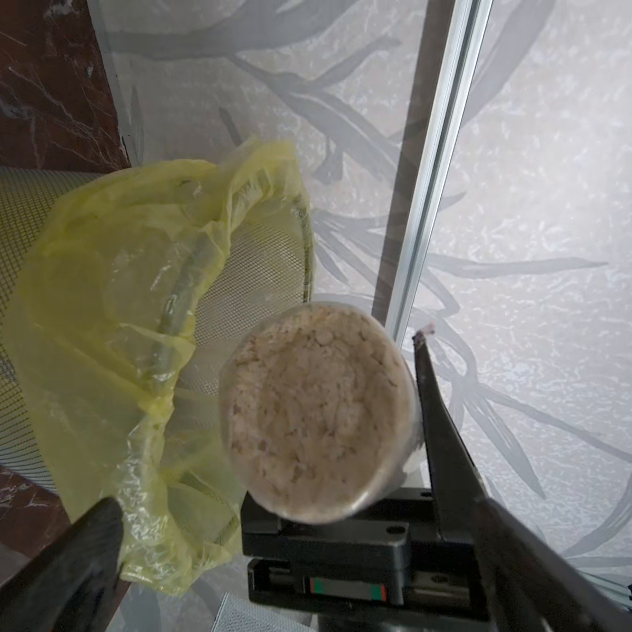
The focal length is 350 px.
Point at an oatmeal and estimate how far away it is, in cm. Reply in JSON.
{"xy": [316, 410], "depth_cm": 10.7}
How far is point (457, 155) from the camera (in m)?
0.38
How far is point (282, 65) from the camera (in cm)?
38.6
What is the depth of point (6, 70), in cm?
31.6
